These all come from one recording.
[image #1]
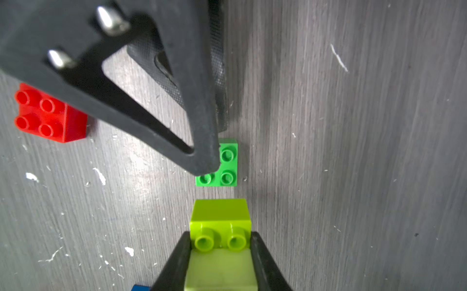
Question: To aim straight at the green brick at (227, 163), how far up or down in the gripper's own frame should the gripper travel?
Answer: I'd say 0.024 m up.

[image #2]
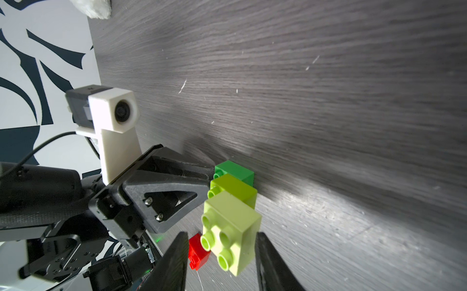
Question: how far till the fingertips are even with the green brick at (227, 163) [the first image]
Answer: 0.039 m.

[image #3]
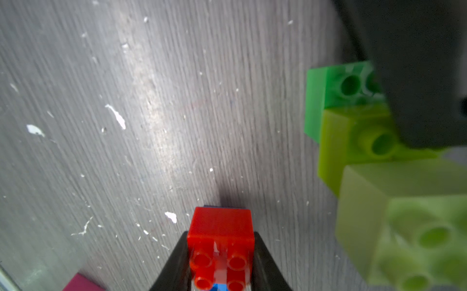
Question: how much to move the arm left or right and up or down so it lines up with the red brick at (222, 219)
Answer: The offset is 0.003 m left and 0.016 m up.

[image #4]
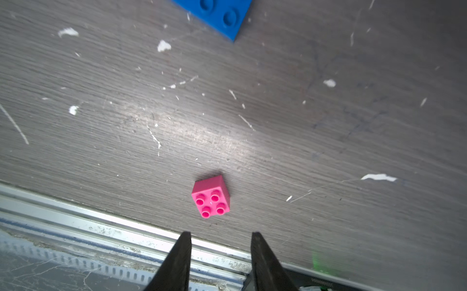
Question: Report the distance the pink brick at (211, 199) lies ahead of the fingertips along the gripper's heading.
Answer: Something like 0.059 m.

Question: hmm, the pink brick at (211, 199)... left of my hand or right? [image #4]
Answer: left

